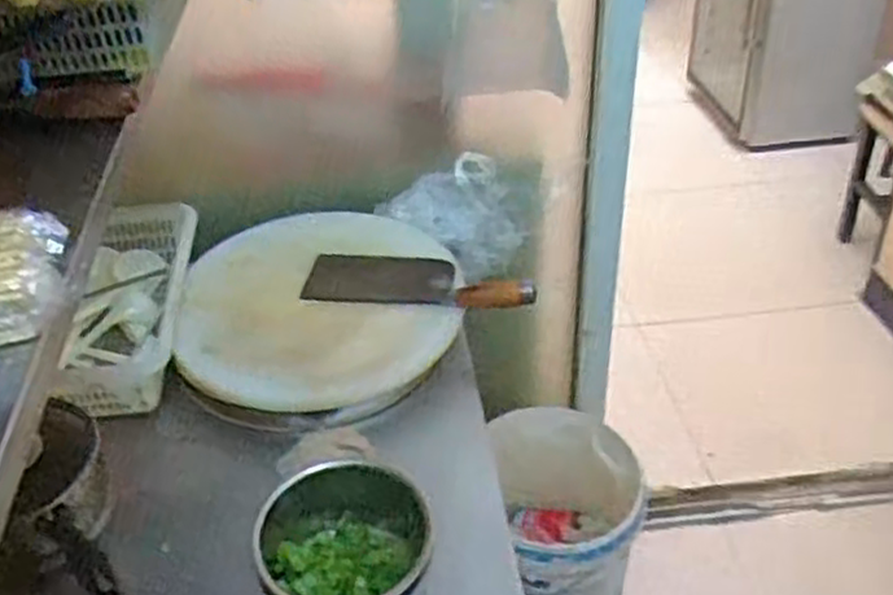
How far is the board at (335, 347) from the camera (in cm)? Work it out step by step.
Opposite edges: (175, 320), (462, 320)
Physical size ≈ 36.5 cm
Size in pixels = 462 − 175 = 287 px
Focal length ≈ 870 px
Distance from the camera = focal length × physical size / size in pixels = 870 × 36.5 / 287 = 110.6 cm
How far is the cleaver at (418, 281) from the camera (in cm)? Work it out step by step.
Opposite edges: (306, 276), (535, 288)
Physical size ≈ 28.9 cm
Size in pixels = √((535 − 306)² + (288 − 276)²) = 229 px
Distance from the camera = focal length × physical size / size in pixels = 870 × 28.9 / 229 = 109.8 cm
